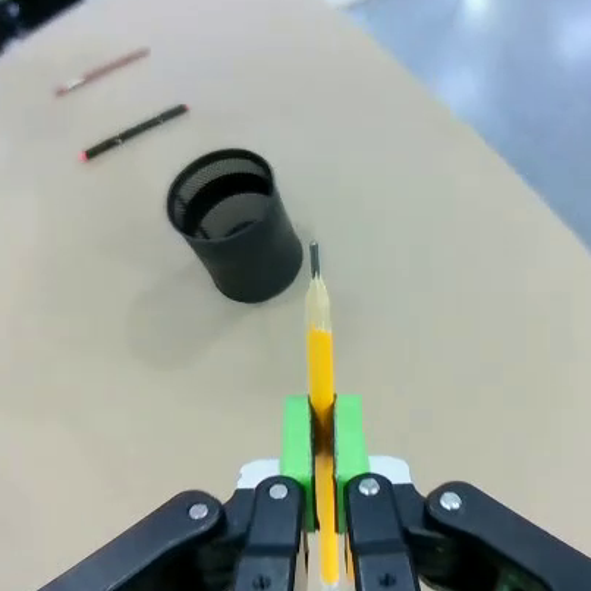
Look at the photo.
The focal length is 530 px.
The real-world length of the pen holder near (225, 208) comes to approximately 12.6 cm.
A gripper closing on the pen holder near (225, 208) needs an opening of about 7.3 cm.
